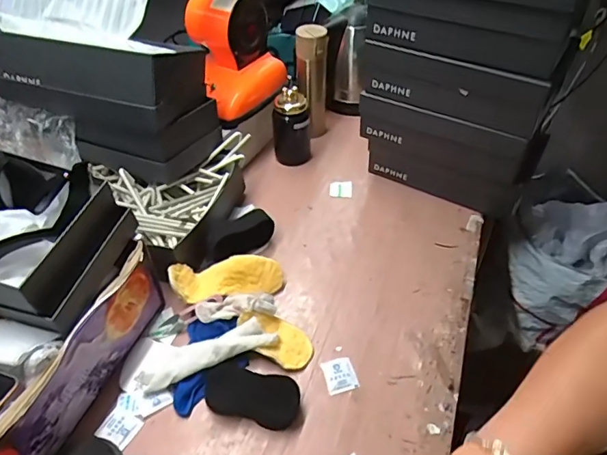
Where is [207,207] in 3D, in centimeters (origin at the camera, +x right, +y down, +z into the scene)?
(-16.4, -3.4, 80.6)

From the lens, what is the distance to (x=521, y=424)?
334 millimetres

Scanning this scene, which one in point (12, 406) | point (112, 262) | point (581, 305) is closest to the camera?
point (12, 406)

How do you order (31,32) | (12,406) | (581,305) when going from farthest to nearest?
(581,305) → (31,32) → (12,406)

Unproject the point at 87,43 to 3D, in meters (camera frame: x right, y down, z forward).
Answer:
(-0.323, -0.275, 0.706)

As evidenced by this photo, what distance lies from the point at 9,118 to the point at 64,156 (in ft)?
0.373

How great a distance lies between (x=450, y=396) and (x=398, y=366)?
0.079m

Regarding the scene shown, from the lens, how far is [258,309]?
71.5 centimetres

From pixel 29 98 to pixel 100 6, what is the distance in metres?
0.203

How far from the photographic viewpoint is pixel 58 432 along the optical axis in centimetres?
59.1

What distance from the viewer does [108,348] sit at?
64.5 cm

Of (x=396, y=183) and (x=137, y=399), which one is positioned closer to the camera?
(x=137, y=399)

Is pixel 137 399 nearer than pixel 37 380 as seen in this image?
No

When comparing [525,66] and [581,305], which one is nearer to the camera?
[525,66]

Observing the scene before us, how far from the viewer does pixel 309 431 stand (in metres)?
0.620

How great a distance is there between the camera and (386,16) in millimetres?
736

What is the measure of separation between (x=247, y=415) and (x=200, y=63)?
55.9cm

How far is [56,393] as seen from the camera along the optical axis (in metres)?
0.567

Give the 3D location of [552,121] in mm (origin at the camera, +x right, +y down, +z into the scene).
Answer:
(528, -225, 1002)

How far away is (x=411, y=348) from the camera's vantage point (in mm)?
692

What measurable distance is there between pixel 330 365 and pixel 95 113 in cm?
53.6

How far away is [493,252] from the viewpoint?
980mm

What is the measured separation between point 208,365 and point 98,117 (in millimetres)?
429
